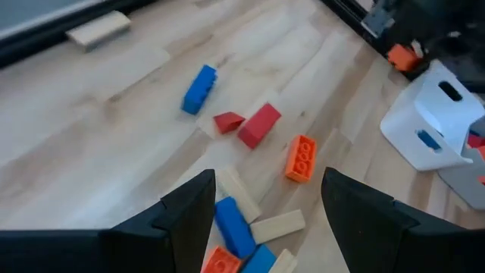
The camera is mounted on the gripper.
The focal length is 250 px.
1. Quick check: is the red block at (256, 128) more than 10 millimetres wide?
Yes.
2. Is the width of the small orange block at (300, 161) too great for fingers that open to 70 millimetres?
No.
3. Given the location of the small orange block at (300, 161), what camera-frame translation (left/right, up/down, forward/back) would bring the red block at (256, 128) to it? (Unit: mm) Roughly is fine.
Right 64 millimetres, down 47 millimetres and forward 18 millimetres.
